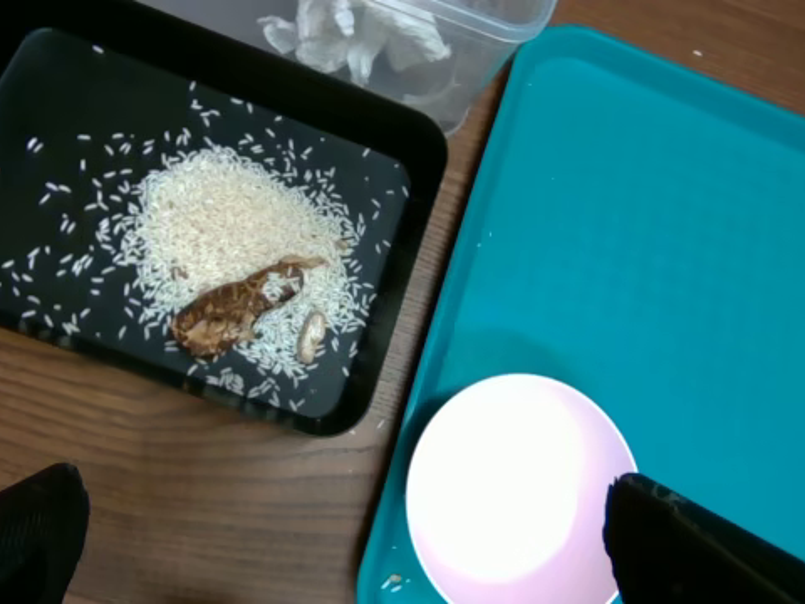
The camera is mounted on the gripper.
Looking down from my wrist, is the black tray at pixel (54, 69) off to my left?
yep

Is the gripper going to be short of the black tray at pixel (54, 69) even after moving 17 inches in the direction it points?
nope

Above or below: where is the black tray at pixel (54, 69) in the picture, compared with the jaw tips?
above

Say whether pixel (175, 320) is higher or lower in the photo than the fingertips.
higher

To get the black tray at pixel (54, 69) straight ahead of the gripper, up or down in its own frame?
up

